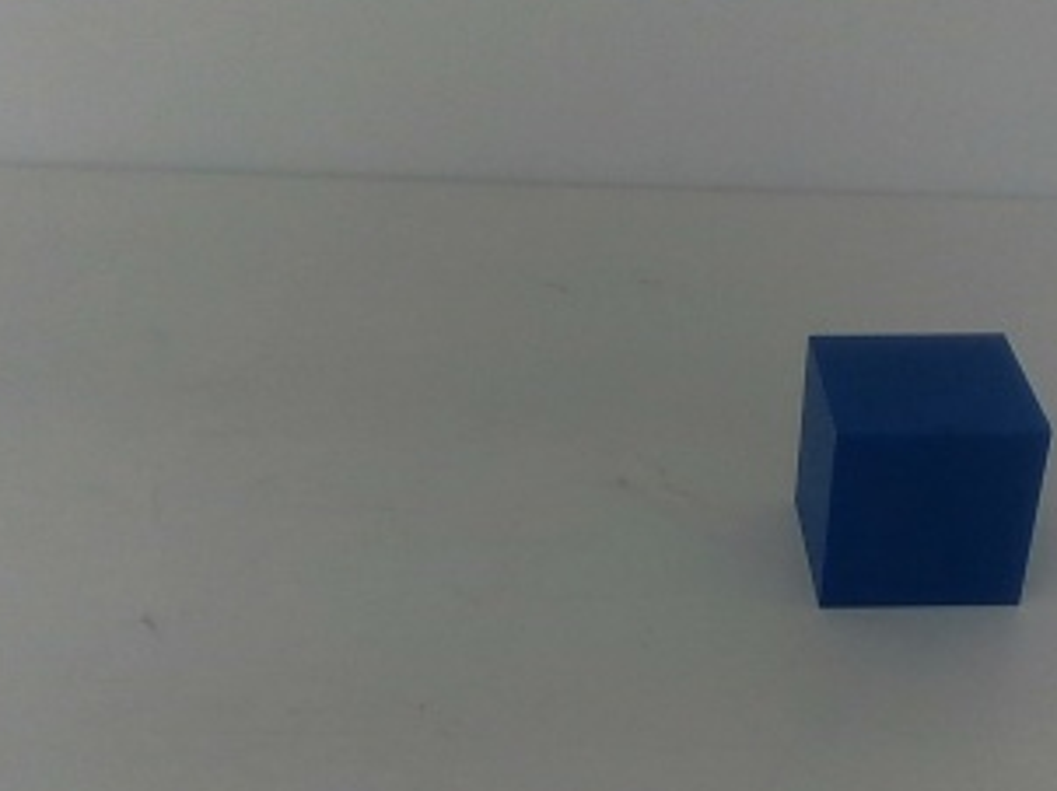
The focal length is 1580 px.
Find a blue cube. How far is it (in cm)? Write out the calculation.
Pixel: (918, 470)
Opposite edges: (922, 337), (922, 603)
Span in the image = 603 - 337 = 266 px
Real span ≈ 6.8 cm
Distance = focal length * real span / span in the image = 1580 * 6.8 / 266 = 40.4 cm
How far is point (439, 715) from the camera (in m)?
0.361
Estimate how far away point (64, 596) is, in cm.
39.7
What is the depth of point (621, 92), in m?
0.604
